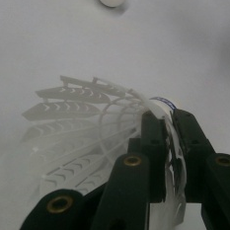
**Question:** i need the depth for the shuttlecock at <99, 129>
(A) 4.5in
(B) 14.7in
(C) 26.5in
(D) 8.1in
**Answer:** A

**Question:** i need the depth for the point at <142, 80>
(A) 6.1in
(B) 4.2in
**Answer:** A

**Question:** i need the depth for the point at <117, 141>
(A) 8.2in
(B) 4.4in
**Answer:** B

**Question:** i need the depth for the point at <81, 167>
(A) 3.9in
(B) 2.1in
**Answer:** A

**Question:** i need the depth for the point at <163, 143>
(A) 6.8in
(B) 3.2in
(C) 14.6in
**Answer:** B

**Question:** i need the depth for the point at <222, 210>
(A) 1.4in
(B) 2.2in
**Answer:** B

